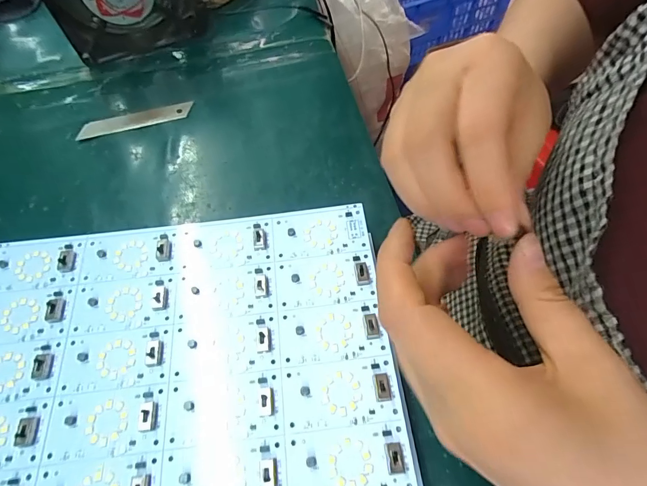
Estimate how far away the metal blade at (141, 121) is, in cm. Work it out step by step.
Edges: (79, 132), (191, 108)
True size: about 10.2 cm
Size in the image = sqrt((191 - 79)^2 + (132 - 108)^2) = 115 px
Focal length: about 380 px
Depth = focal length * true size / size in the image = 380 * 10.2 / 115 = 33.7 cm
